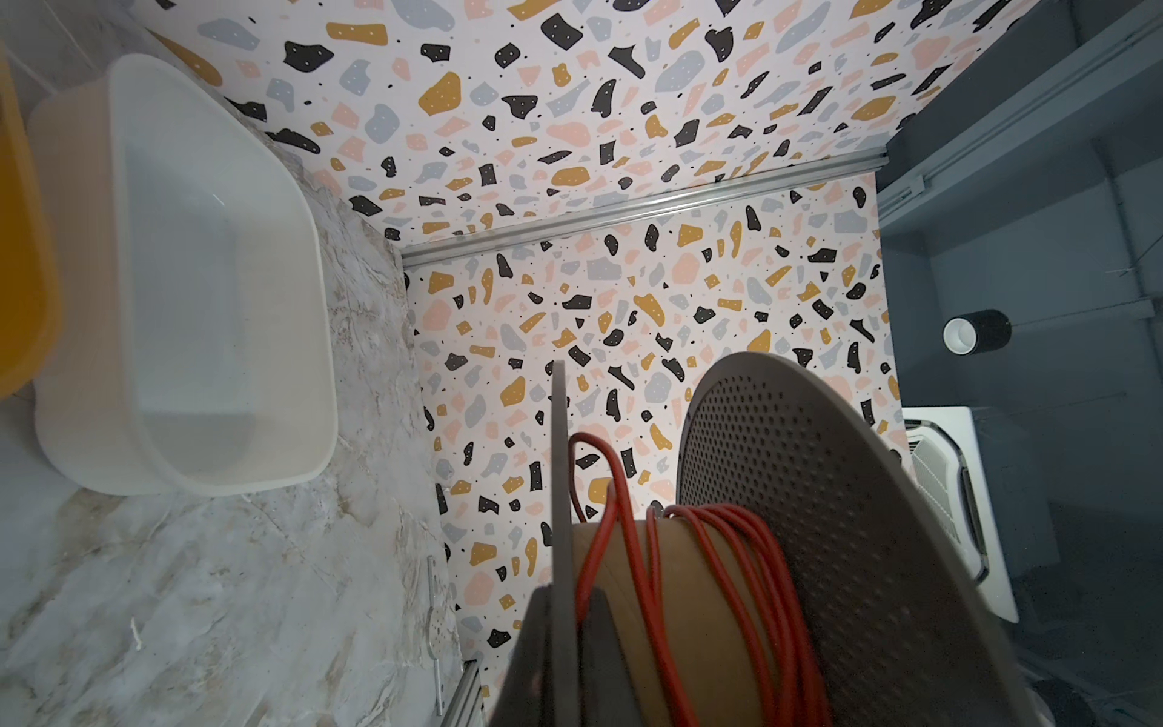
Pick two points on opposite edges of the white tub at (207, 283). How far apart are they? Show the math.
Physical size ≈ 23.8 cm
Opposite edges: (177, 70), (187, 491)
Size in pixels = √((187 - 177)² + (491 - 70)²) = 421 px
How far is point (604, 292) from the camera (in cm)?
81.5
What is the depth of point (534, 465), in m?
0.80
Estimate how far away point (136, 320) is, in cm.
26.1
